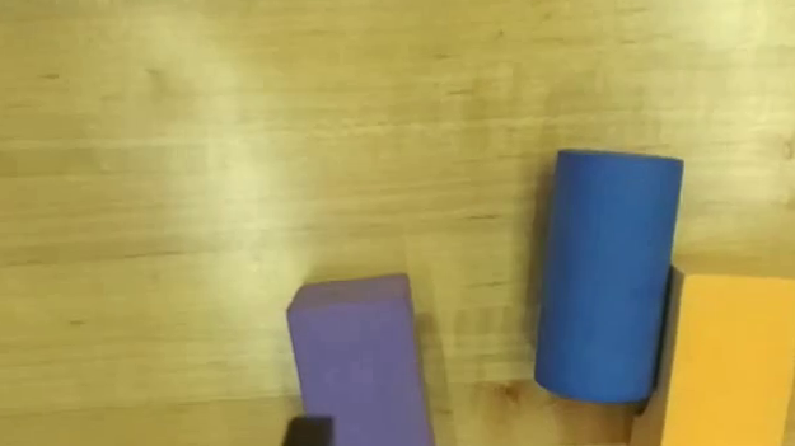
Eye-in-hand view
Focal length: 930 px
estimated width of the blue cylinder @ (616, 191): 1.5 in.
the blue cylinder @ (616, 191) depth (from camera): 10.7 in.
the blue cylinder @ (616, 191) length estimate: 2.9 in.
